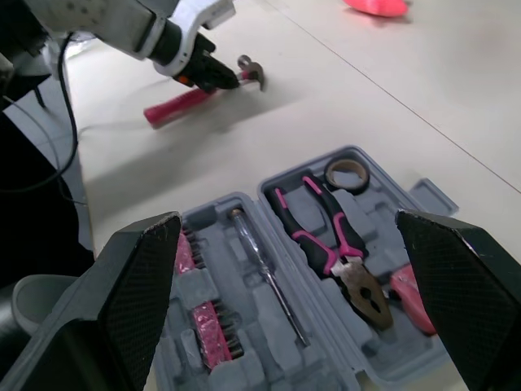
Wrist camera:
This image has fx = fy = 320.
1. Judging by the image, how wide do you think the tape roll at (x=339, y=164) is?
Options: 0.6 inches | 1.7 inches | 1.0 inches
1.7 inches
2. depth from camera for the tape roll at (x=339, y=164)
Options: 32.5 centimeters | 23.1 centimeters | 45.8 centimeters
32.5 centimeters
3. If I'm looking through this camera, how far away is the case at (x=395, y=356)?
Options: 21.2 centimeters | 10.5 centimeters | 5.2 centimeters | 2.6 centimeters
21.2 centimeters
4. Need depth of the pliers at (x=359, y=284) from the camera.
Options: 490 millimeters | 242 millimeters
242 millimeters
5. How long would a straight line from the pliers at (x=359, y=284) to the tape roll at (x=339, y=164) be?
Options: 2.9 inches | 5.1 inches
5.1 inches
